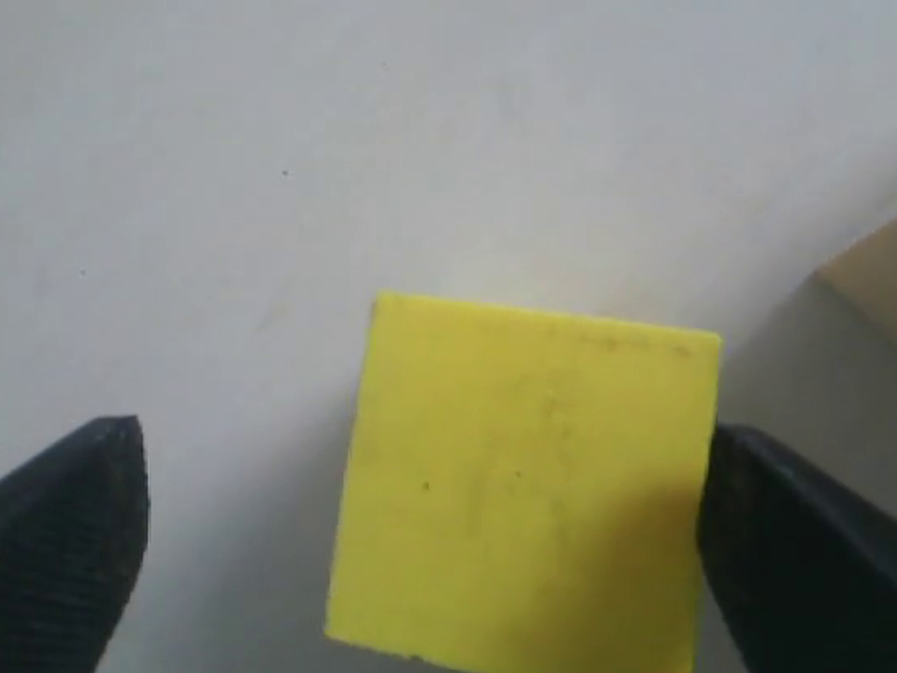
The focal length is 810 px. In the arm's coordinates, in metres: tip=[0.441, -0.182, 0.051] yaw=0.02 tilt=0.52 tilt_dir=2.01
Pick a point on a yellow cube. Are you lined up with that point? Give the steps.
Yellow cube: at (524, 475)
Where the gripper would land: (455, 466)
Gap right in the image ≈ 0.011 m
Gap up in the image ≈ -0.001 m
Image right, in the arm's axes = (cos(yaw), sin(yaw)) = (cos(0.02), sin(0.02)) = (1.000, 0.020)
Image up, in the arm's axes = (-sin(yaw), cos(yaw)) = (-0.020, 1.000)
Move = gap right × image right + gap up × image up = 0.011 × (1.000, 0.020) + (-0.001) × (-0.020, 1.000) = (0.011, -0.001) m
Goal = tip + move = (0.441, -0.182) + (0.011, -0.001) = (0.452, -0.183) m
Length of the move = √(0.011² + (-0.001)²) = 0.011 m
Lined up (within 0.02 m)? 0.011 < 0.02, so yes
